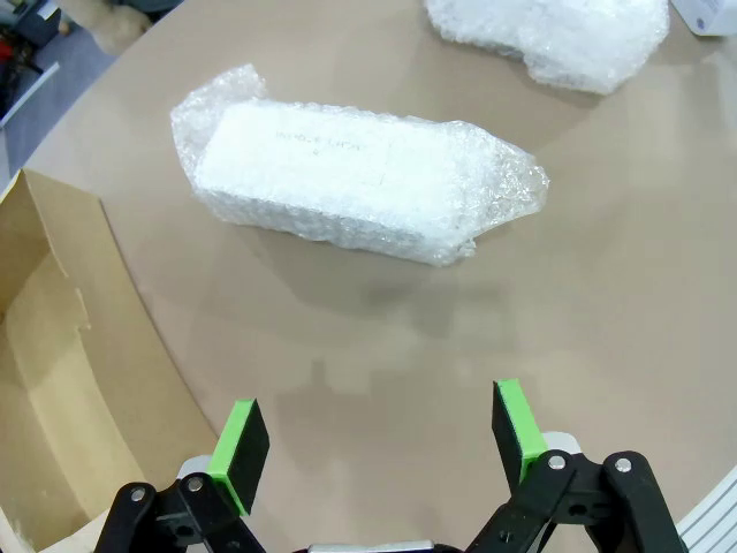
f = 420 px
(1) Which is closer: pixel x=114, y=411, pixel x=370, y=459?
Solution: Pixel x=114, y=411.
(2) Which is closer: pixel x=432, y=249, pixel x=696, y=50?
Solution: Pixel x=432, y=249.
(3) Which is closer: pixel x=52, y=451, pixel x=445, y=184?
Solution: Pixel x=445, y=184.
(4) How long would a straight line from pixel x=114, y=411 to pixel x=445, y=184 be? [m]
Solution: 0.199 metres.
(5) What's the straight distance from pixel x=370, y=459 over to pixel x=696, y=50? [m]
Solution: 0.402 metres.
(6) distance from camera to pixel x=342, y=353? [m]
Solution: 0.252 metres.
